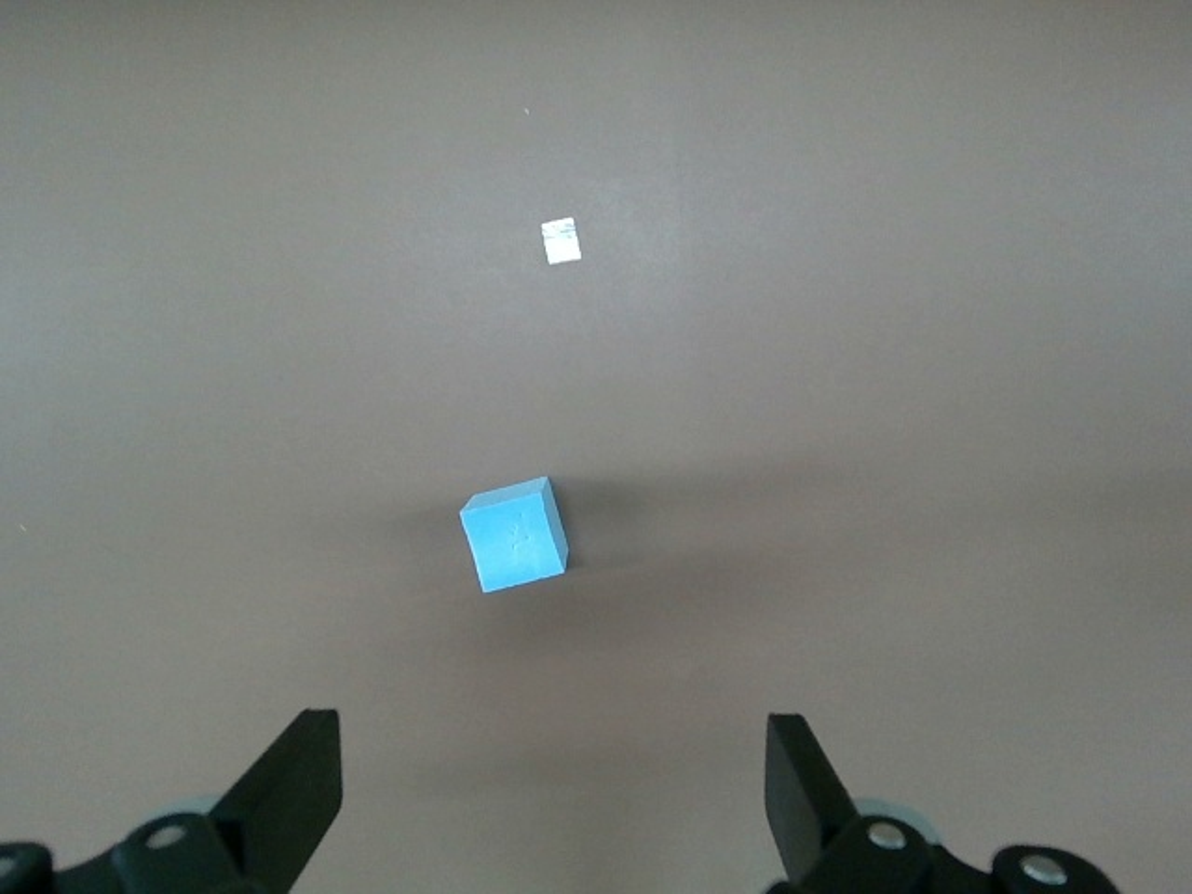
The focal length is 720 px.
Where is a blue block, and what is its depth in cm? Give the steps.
Location: (511, 522)
Edges: (502, 489), (527, 581)
Apparent size = sqrt((527 - 502)**2 + (581 - 489)**2) = 95 px
True size ~ 6.9 cm
Distance from the camera = focal length * true size / apparent size = 720 * 6.9 / 95 = 52.3 cm
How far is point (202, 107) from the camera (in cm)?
51.3
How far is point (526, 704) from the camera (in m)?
0.599
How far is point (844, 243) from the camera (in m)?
0.529
